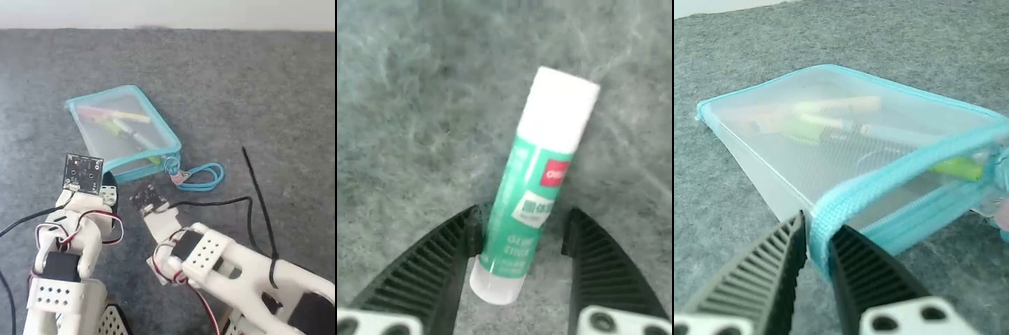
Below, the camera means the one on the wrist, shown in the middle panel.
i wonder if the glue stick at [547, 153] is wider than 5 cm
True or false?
false
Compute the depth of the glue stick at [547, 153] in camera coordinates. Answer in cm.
about 11.4 cm
